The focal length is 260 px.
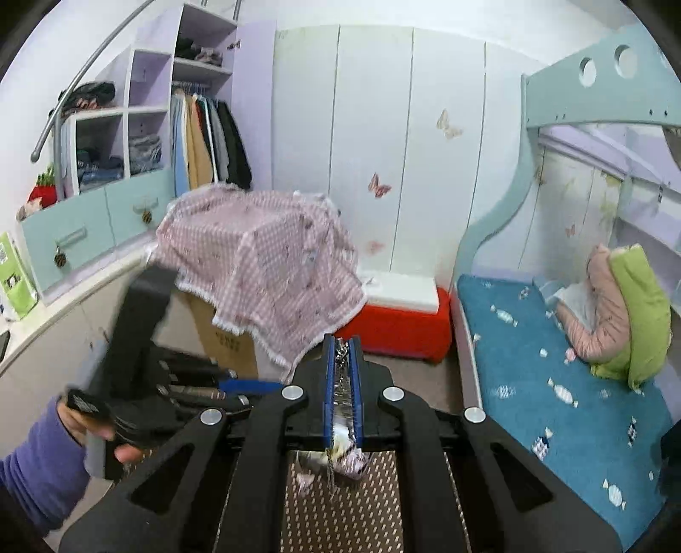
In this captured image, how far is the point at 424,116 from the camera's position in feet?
3.664

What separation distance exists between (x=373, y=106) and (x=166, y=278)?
1388 mm

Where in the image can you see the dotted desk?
(349, 511)

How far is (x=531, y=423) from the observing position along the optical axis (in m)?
0.568

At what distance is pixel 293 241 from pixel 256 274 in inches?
10.78

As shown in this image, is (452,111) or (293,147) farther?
(293,147)

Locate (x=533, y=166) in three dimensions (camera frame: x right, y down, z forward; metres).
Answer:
(1.042, -0.597, 1.035)

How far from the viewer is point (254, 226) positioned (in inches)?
32.60

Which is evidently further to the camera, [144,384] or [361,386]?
[144,384]

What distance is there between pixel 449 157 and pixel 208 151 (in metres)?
1.204

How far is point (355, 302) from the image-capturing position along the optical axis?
1297 mm

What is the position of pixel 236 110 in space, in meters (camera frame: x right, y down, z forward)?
(-0.597, -0.958, 1.204)

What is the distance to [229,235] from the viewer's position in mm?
803

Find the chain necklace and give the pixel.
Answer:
(341,385)

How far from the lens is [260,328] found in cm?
88.6

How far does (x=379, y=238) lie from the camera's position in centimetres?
148.6

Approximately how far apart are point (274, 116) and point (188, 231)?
86.3cm

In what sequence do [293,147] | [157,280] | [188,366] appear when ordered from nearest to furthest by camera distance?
[157,280] < [188,366] < [293,147]

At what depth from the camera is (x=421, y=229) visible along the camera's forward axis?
1.405 m
